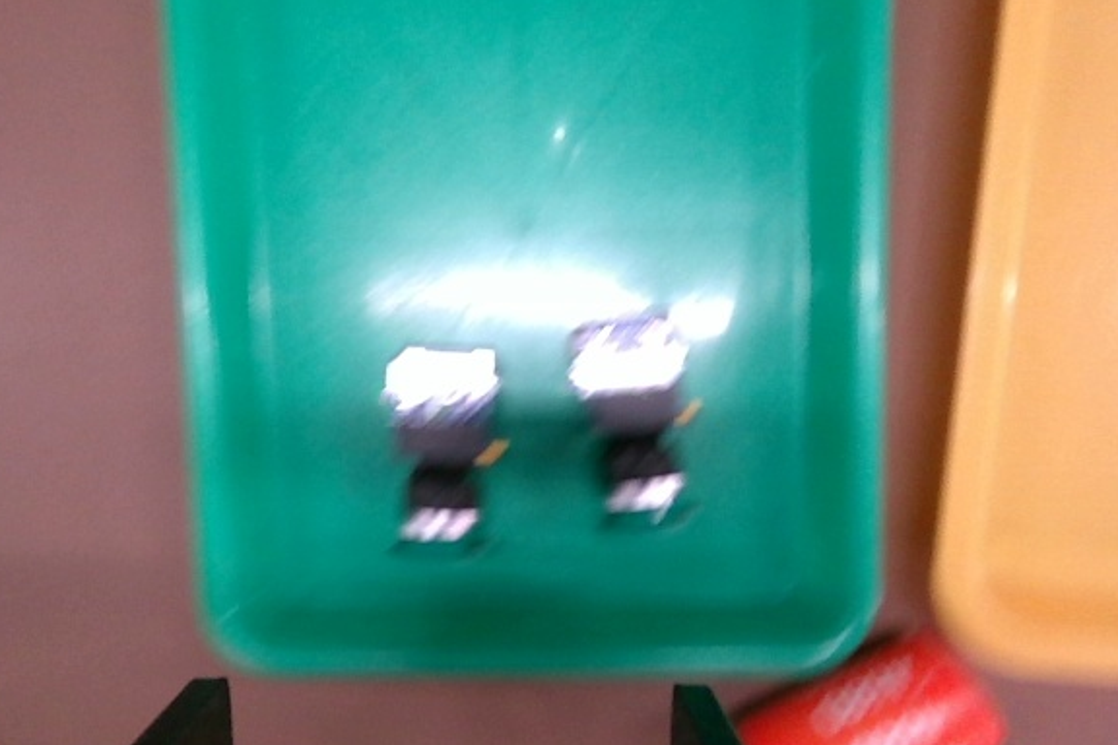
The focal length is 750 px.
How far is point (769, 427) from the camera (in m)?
0.289
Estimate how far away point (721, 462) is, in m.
0.291
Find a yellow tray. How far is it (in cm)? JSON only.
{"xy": [1031, 524], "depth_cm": 28.5}
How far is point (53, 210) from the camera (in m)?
0.297
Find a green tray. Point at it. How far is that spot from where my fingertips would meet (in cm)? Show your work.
Where the fingertips would meet: at (458, 703), depth ~ 16.4 cm
Green tray: at (435, 154), depth ~ 28.6 cm
Ahead = object depth - fingertip depth = 28.6 - 16.4 = 12.2 cm
Right of the fingertips ~ -1.7 cm
Down from the fingertips ~ -16.5 cm
Distance = sqrt(ahead**2 + right**2 + down**2) = sqrt(12.2**2 + (-1.7)**2 + (-16.5)**2) = 20.6 cm
